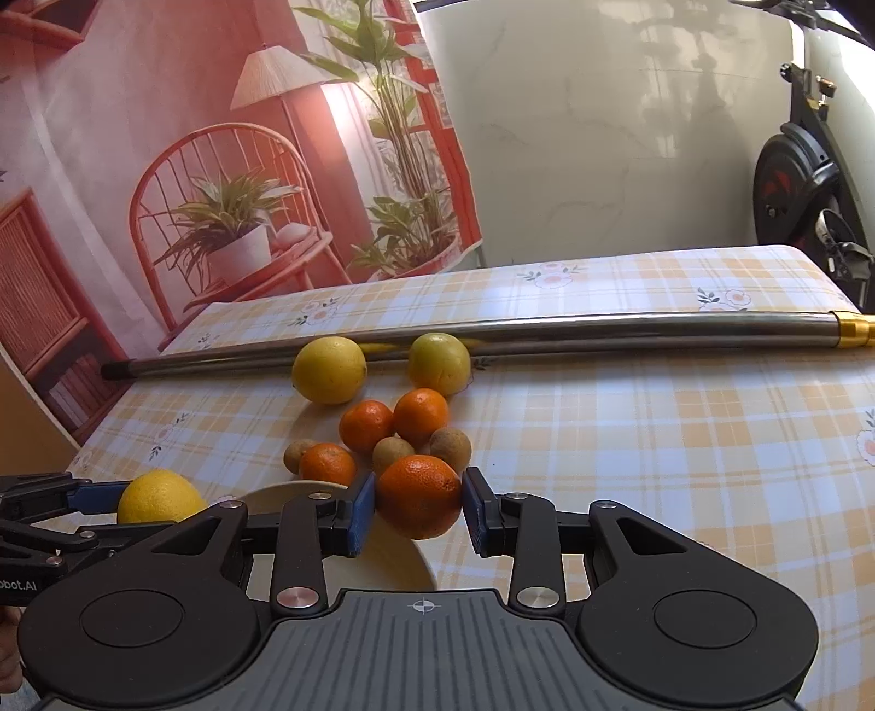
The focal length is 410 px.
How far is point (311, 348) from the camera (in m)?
0.31
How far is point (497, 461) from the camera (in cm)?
24.5
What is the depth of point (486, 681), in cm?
4.1
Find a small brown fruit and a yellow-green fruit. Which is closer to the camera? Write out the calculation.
Small brown fruit: at (451, 445), depth: about 23.8 cm
Yellow-green fruit: at (329, 368), depth: about 30.2 cm
Depths: 23.8 < 30.2
Closer to the camera: small brown fruit
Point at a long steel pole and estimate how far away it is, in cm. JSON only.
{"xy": [715, 329], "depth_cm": 23.6}
